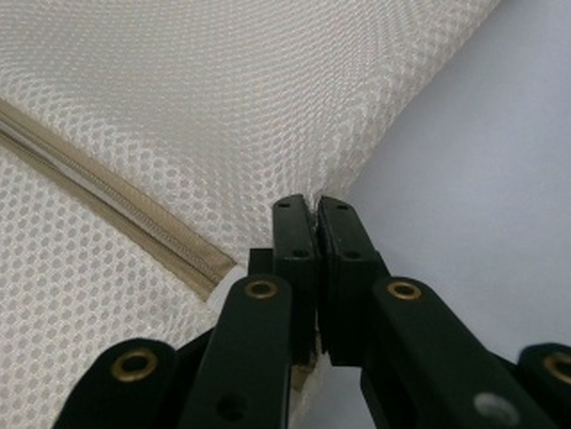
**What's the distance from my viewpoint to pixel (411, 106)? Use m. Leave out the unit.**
0.168

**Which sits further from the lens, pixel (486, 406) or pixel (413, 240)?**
pixel (413, 240)

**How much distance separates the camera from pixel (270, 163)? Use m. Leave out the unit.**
0.135

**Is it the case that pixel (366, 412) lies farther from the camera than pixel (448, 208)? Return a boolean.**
False

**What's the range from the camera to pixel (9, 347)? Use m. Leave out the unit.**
0.100

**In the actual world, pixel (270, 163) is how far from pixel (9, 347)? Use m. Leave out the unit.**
0.093

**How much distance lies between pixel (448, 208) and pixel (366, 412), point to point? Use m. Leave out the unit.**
0.076

